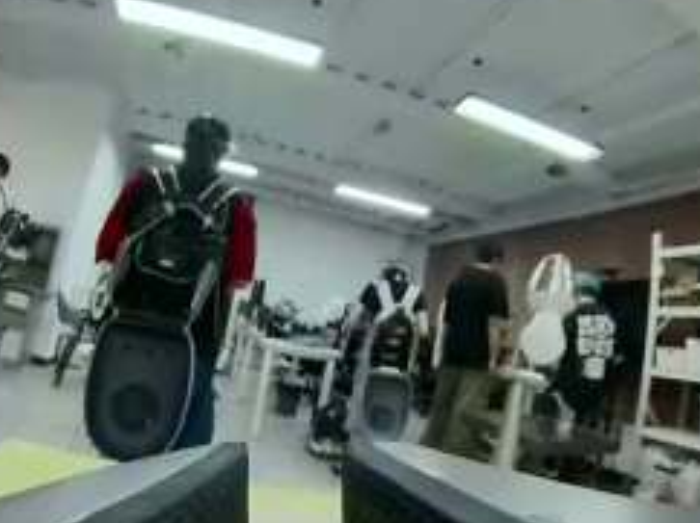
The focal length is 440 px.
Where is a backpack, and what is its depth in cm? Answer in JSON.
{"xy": [169, 267], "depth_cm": 141.8}
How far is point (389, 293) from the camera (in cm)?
292.4
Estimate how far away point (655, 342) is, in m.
2.58
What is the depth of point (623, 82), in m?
2.56
